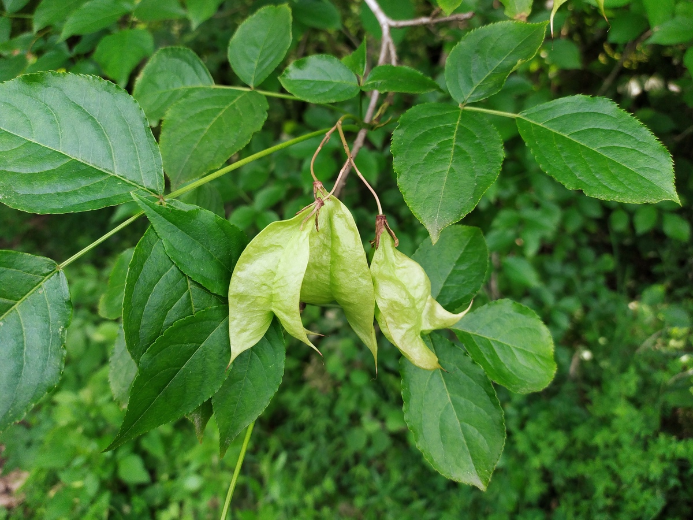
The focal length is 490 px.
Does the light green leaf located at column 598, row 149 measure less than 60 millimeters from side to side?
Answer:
yes
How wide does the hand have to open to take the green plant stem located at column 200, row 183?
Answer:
~2 millimeters
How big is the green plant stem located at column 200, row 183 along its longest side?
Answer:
~115 millimeters
